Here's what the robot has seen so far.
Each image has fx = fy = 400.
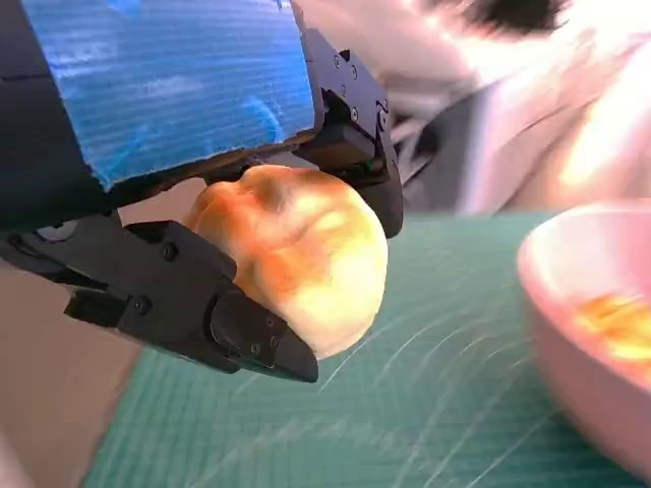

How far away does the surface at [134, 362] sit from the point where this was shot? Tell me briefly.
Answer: The camera is 28.8 cm from the surface at [134, 362].
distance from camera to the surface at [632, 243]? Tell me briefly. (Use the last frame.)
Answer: It's roughly 27.6 cm from the lens.
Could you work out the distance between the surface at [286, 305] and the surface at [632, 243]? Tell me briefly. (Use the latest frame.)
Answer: Close to 28.5 cm.
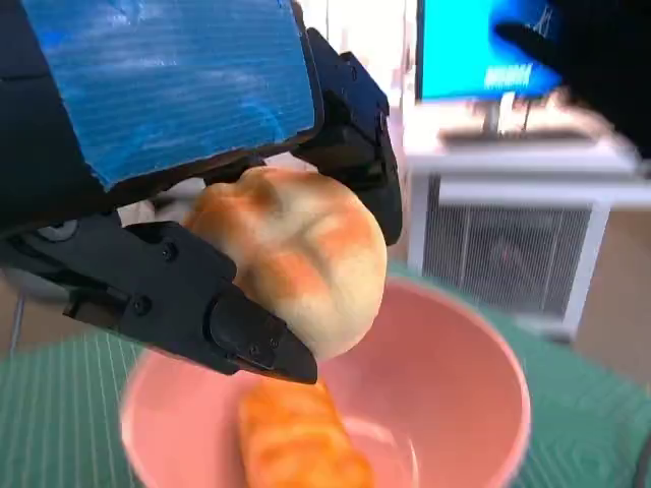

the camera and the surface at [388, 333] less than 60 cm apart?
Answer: yes
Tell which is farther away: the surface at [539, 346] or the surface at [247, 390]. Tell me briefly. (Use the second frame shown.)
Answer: Farther: the surface at [539, 346]
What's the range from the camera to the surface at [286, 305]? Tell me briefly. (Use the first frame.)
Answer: Around 10.3 cm.
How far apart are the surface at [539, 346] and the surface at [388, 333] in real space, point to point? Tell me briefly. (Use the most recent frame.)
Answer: Looks like 18.3 cm.
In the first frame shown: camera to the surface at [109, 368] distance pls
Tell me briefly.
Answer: That's 28.4 cm.
